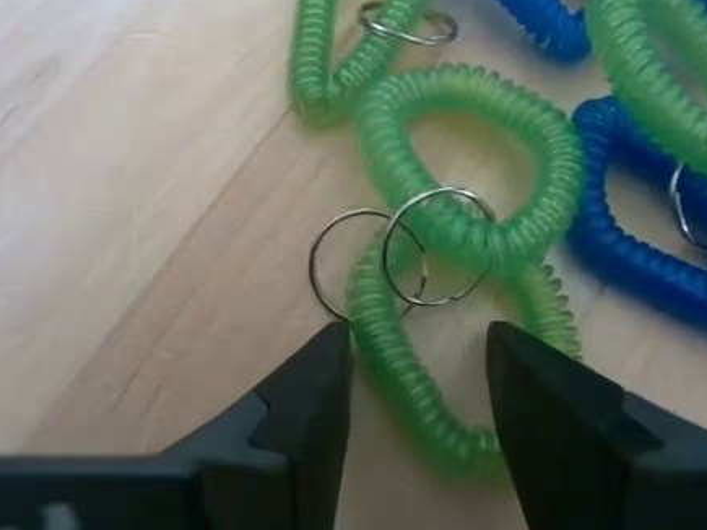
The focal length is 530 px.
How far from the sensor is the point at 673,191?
4.68 inches

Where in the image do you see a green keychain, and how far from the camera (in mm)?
(400, 353), 108 mm

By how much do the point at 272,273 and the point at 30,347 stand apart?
0.05m

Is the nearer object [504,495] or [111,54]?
[504,495]

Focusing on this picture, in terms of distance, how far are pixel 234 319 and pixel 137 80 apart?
66 millimetres

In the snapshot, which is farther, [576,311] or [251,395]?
[576,311]

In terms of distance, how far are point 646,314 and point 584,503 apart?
0.07 meters

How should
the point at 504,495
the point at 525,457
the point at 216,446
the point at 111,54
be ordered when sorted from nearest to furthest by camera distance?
1. the point at 216,446
2. the point at 525,457
3. the point at 504,495
4. the point at 111,54

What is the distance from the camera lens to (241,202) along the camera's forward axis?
12.3 centimetres

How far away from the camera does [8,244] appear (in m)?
0.12

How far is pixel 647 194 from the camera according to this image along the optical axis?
123 millimetres

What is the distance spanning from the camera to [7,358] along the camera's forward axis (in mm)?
112

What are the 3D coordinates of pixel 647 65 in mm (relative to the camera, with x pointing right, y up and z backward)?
(61, 41, -108)

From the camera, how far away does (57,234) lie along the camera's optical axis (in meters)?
0.12

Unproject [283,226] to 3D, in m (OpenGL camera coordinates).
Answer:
(-0.016, 0.009, -0.121)

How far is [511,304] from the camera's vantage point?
0.382ft

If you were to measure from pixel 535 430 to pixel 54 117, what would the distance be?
4.97 inches

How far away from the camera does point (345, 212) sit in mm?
122
